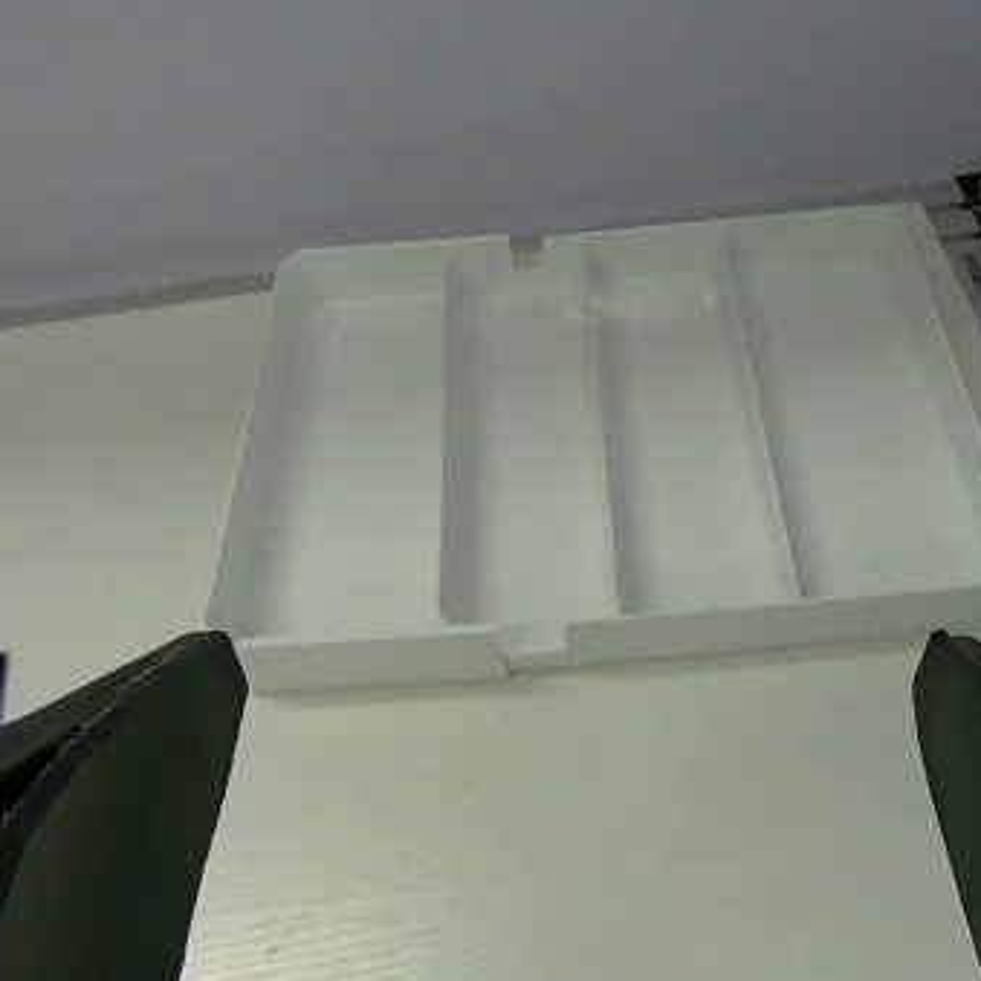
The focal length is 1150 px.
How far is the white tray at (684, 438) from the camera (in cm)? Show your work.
Actual size ≈ 37.5 cm
Edge pixels: (239, 477), (974, 418)
Apparent size = √((974 − 239)² + (477 − 418)²) = 737 px
Distance from the camera = focal length × actual size / apparent size = 1150 × 37.5 / 737 = 58.5 cm
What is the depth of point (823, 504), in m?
0.563
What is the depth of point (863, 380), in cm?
61.2
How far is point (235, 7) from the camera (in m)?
0.601
